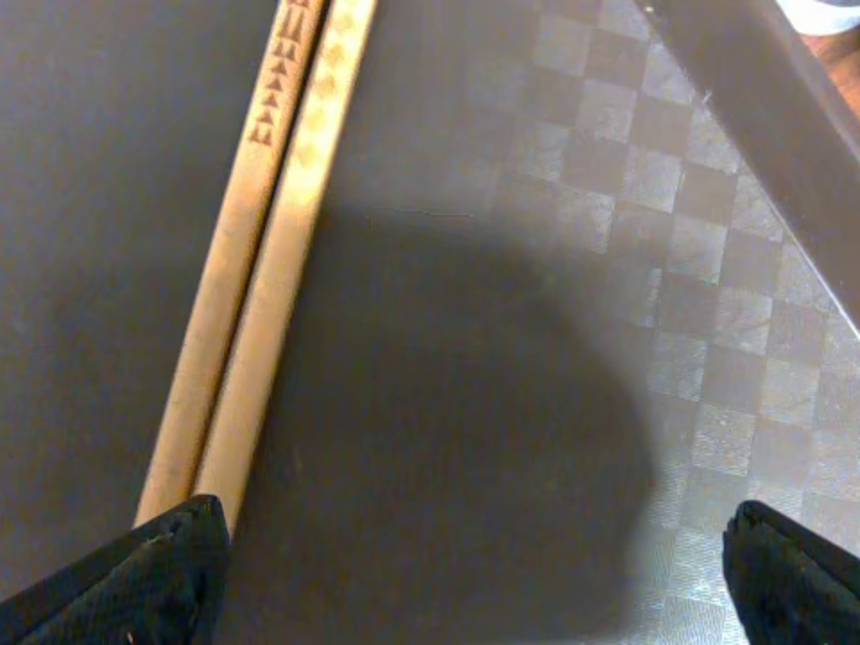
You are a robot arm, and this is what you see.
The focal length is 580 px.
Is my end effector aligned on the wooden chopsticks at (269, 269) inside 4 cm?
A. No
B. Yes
A

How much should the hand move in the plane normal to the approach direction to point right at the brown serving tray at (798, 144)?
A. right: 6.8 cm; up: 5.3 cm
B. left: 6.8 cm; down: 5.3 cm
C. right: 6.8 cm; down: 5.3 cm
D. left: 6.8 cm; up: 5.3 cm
A

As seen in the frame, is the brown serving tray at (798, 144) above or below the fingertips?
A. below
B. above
B

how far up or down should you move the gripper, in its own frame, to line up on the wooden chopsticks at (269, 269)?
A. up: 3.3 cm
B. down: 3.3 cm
A

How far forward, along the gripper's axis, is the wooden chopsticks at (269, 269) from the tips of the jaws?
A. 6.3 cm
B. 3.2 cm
B

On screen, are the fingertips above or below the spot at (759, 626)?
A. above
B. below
A

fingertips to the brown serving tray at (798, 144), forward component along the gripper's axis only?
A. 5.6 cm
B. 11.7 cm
A

